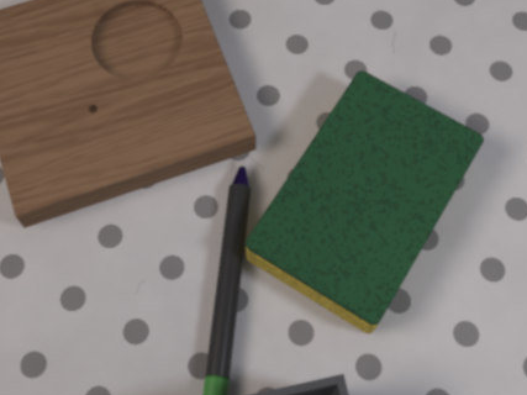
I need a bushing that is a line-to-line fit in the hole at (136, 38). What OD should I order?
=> 49 mm
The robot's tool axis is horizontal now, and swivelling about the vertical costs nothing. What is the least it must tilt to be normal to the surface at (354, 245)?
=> 90°
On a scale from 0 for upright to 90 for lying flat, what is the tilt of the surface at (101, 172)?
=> 90°
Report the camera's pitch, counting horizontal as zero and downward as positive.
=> 70°
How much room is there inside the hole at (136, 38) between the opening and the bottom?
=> 5 mm
